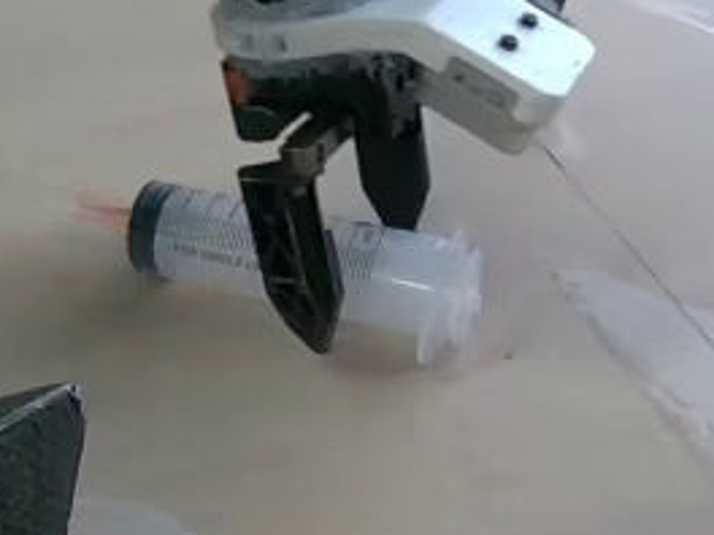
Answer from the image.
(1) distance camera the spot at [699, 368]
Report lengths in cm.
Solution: 37.8
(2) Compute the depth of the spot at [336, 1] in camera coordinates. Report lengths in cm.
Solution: 32.3
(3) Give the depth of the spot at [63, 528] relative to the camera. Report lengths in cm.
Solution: 9.4
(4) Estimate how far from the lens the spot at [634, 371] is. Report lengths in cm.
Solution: 37.9
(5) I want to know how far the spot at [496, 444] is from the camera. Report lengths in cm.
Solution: 35.5
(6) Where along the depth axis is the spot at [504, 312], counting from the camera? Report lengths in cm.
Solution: 40.2
